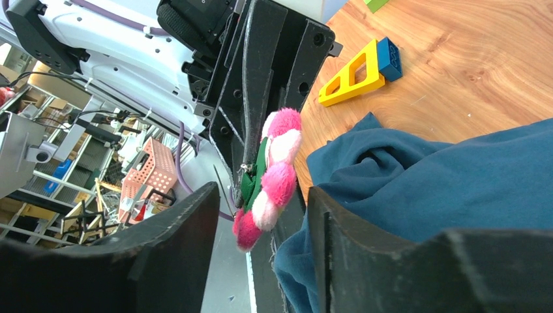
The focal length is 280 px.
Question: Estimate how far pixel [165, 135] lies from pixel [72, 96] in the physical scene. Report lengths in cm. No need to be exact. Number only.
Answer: 396

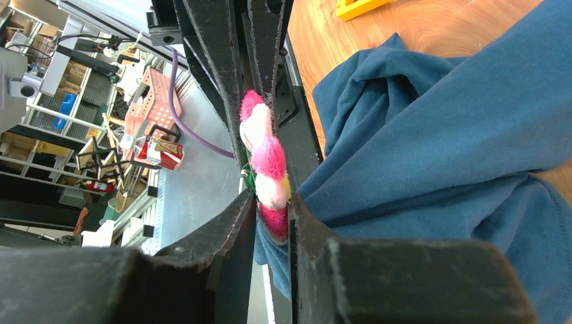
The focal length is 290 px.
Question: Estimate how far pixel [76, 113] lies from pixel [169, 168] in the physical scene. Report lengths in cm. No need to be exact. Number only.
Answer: 421

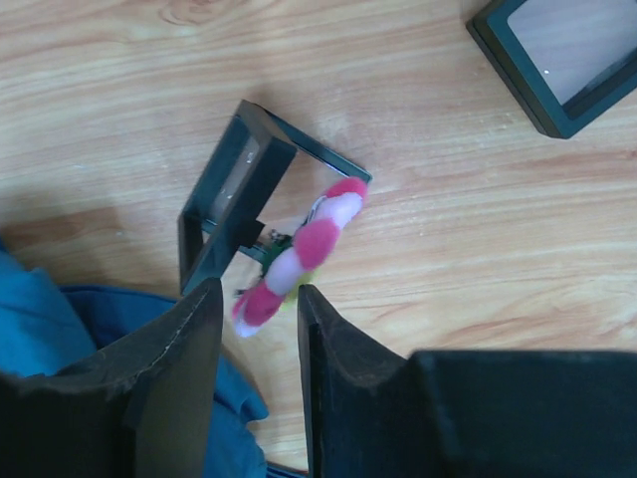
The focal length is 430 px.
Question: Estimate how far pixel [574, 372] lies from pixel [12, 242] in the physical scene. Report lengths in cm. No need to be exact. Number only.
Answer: 27

